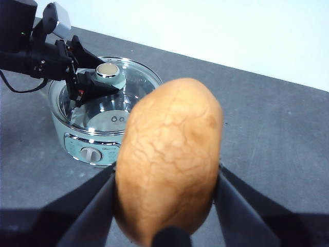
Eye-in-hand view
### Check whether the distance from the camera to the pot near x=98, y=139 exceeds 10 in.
yes

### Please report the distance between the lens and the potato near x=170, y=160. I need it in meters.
0.094 m

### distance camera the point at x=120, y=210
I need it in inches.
4.0 in

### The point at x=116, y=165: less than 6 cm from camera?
no

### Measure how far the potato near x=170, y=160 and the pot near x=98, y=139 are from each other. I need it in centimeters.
35.2 cm

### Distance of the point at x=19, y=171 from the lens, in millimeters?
494 mm

